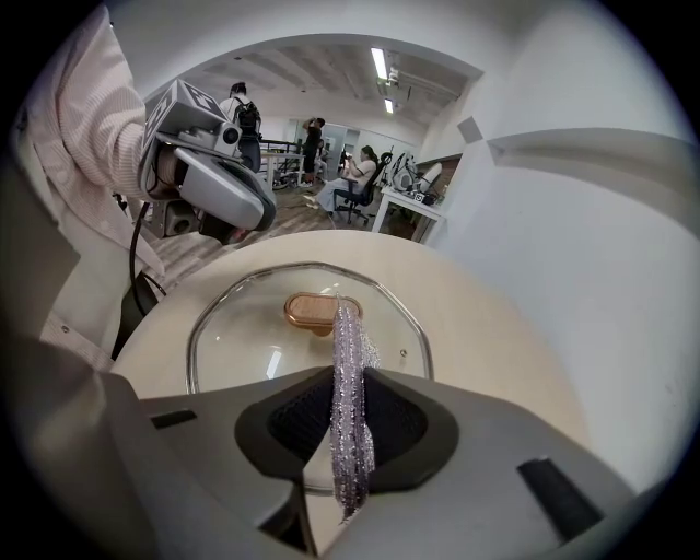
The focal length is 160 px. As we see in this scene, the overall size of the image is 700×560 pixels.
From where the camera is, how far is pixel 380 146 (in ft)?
14.106

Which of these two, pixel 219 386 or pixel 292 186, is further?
pixel 292 186

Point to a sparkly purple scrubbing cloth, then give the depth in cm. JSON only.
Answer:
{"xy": [347, 416], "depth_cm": 8.4}

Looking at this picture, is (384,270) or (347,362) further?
(384,270)

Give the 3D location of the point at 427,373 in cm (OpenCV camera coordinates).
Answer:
(10.1, 12.2, 19.4)

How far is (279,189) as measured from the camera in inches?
124.91

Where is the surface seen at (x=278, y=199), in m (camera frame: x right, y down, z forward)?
(-1.351, -1.523, 2.698)

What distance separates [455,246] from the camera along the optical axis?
1357 mm

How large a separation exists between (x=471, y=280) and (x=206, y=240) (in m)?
2.236

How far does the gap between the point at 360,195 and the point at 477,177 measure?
1.636 metres

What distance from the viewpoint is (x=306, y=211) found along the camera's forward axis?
2.535m

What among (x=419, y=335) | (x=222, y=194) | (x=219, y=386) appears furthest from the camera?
(x=419, y=335)

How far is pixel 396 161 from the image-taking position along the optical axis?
140.5cm

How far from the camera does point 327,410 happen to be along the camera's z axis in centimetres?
8.7

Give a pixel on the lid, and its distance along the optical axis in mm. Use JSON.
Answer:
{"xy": [252, 329], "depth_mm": 184}

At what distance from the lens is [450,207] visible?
127.2 cm

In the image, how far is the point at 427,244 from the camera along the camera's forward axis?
147.6 cm

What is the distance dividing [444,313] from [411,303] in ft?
0.253

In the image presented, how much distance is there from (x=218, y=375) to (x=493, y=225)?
1.422 m
